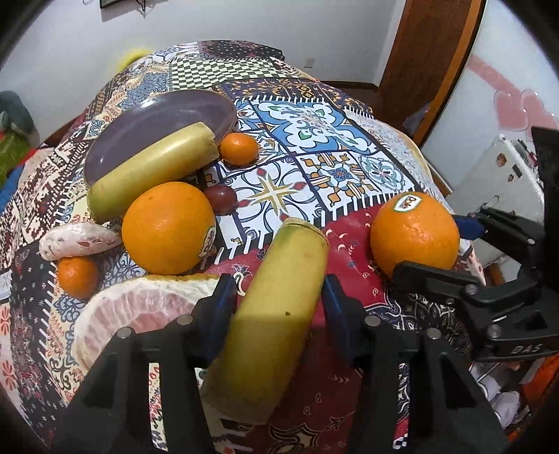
- Work out how far the patchwork tablecloth @ column 314, row 147 is from the camera's viewpoint. Answer in centimeters. Digits only.
= 20
- I need to know which is nearer the camera, the small mandarin @ column 239, row 148 or the purple plate @ column 147, row 126.
= small mandarin
- From where this photo was taken, how far away is the dark plum @ column 221, row 199 (centimeters)? Digits only.
= 15
- How far off is the peeled pomelo segment @ column 140, row 311 from whoever took this picture (centimeters)? Digits only.
= 9
- Estimate, in the real 3D scene, the distance from the dark plum @ column 221, row 199 to the peeled pomelo segment @ column 140, row 311. Answer in centimeters. Digits only.
= 9
- distance from camera to the point at column 451, row 258 (centimeters)? Digits only.
= 10
- Assess if the point at column 372, row 90 is at a larger distance from the camera than the point at column 329, row 389.
= Yes.
